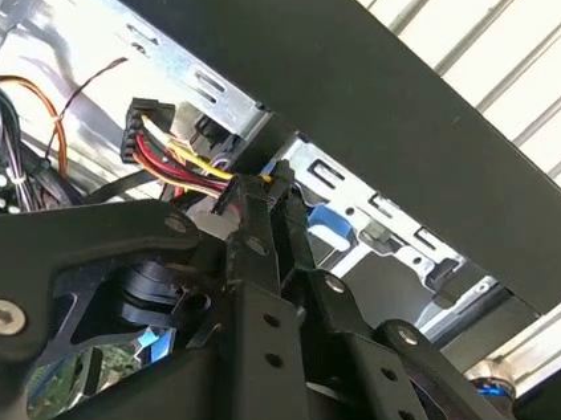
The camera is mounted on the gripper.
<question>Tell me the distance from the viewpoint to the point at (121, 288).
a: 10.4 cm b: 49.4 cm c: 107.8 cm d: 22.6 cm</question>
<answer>a</answer>
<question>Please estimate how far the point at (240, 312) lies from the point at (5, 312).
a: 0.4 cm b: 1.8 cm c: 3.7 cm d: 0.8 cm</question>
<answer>c</answer>
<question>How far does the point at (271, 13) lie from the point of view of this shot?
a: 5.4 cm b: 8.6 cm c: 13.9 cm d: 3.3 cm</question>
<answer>c</answer>
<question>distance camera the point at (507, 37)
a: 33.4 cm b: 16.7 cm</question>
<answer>a</answer>
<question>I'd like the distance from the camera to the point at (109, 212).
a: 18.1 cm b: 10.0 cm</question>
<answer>b</answer>
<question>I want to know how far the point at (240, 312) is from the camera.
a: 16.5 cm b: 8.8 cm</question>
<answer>b</answer>
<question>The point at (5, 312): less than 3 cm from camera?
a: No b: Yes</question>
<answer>a</answer>
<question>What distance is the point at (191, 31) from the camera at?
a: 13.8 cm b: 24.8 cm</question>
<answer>a</answer>
